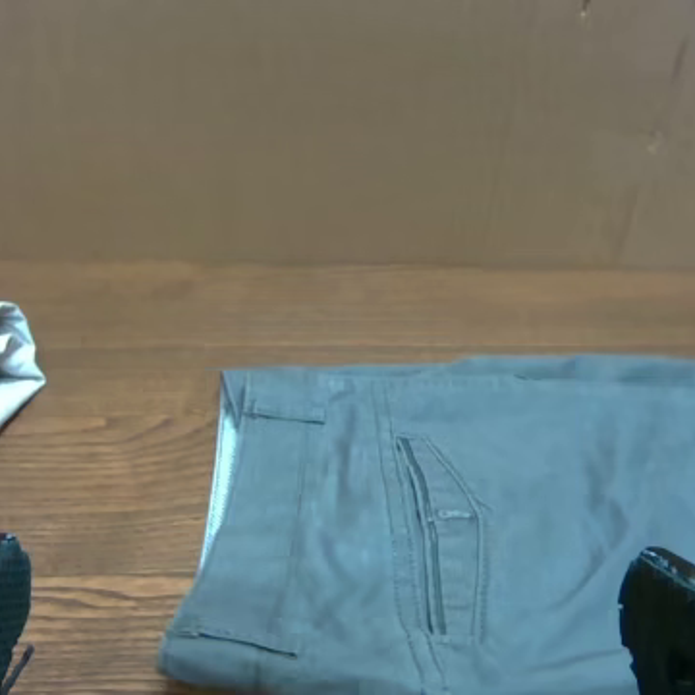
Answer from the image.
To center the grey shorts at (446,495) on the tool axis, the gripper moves 6.5 centimetres right and 15.2 centimetres down.
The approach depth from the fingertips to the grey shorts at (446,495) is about 20.5 centimetres.
